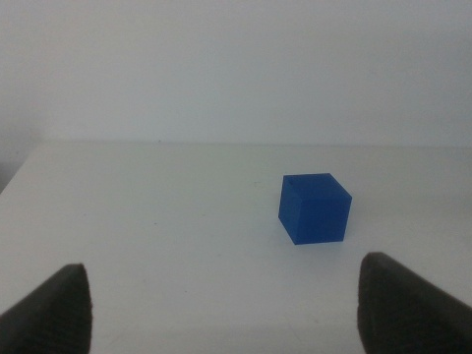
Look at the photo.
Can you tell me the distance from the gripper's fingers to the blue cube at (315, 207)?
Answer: 31.6 centimeters.
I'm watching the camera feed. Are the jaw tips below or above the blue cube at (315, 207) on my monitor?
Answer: Below.
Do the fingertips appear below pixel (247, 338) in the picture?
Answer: No.
